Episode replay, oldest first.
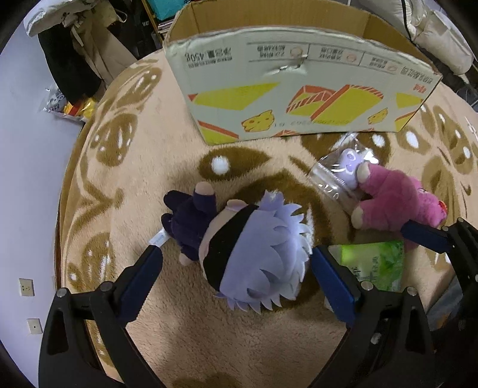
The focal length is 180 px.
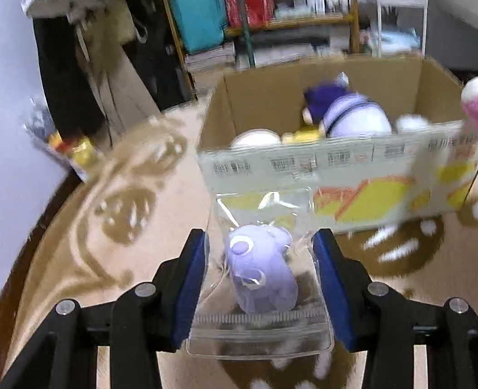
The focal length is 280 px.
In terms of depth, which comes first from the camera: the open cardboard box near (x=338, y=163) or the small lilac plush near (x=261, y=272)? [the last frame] The small lilac plush is in front.
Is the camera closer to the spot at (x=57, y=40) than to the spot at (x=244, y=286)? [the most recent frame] no
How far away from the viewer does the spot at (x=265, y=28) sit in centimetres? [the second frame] Approximately 88.0 cm.
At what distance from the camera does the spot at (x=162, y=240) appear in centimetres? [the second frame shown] Estimated at 29.5 cm.
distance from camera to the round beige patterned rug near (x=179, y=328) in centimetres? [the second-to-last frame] Close to 13.1 cm.
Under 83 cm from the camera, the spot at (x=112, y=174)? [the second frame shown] yes
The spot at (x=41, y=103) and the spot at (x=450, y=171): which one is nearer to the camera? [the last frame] The spot at (x=450, y=171) sits closer.
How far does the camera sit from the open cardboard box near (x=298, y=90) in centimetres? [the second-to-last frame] Around 11.0 cm.
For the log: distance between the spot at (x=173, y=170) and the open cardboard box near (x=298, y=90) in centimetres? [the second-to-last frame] I get 13.5 cm.
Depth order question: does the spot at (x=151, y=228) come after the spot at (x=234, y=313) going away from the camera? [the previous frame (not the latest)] yes
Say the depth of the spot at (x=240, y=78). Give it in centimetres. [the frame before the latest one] Roughly 9.9 cm from the viewpoint.
